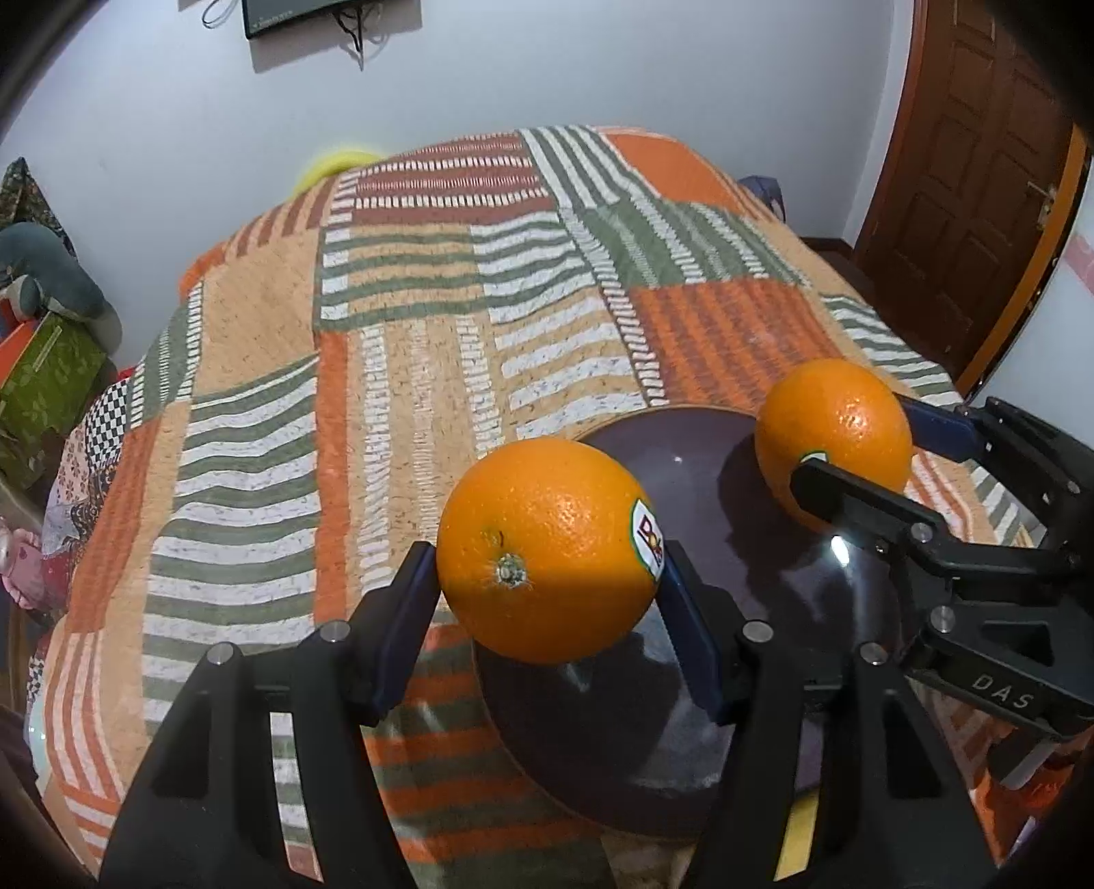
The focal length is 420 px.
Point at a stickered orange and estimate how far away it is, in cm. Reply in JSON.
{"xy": [547, 551], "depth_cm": 9.0}
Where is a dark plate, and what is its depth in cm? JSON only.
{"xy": [684, 719], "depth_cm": 13.6}
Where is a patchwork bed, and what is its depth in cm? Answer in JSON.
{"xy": [410, 342], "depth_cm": 25.9}
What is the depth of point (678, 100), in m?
0.91
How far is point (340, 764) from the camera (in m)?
0.04
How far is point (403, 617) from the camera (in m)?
0.08
